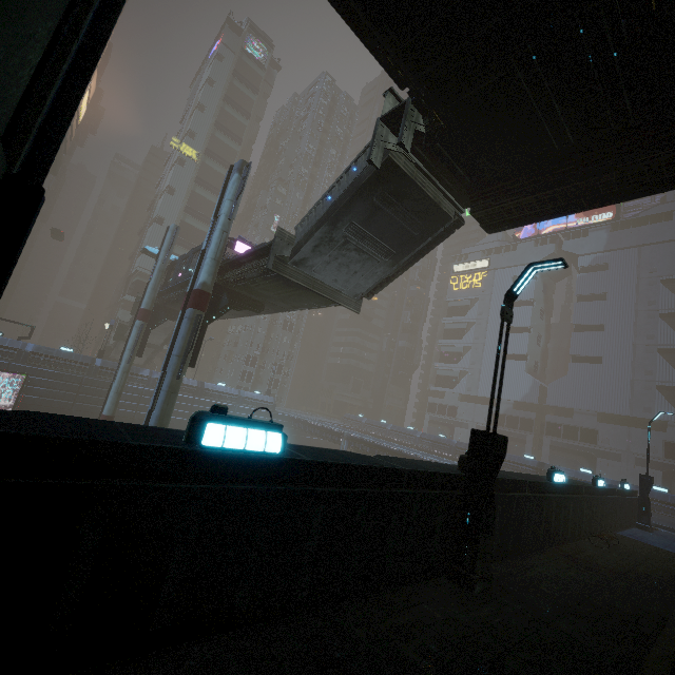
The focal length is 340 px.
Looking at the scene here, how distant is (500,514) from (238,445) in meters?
7.60

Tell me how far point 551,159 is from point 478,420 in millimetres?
70539

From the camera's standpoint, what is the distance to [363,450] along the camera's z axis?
136ft

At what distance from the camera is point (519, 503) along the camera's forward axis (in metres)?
9.30

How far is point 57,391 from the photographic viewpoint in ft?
115

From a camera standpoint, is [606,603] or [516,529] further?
[516,529]

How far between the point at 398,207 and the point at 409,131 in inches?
131

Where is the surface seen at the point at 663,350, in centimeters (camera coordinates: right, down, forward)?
(5235, 211, 5412)

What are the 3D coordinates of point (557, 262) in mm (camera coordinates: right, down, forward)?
(4691, -1609, 7199)

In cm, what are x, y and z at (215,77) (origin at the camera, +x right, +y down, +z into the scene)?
(-2371, -5060, 6569)

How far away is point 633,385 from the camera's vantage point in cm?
5519

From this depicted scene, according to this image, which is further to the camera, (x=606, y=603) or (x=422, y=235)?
(x=422, y=235)

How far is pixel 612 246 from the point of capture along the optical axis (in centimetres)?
6344

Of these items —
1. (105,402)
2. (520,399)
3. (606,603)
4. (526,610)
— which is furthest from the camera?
(520,399)

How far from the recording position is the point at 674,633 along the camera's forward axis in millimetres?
6730

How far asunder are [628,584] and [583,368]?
208 ft

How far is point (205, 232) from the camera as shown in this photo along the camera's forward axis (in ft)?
202

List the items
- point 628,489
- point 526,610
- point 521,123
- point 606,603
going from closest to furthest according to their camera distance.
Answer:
point 526,610 < point 606,603 < point 521,123 < point 628,489

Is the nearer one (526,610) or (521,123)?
(526,610)

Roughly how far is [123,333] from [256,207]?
45075mm

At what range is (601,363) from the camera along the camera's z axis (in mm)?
59469

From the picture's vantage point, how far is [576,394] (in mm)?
60562

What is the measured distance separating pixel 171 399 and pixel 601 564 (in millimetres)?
18036
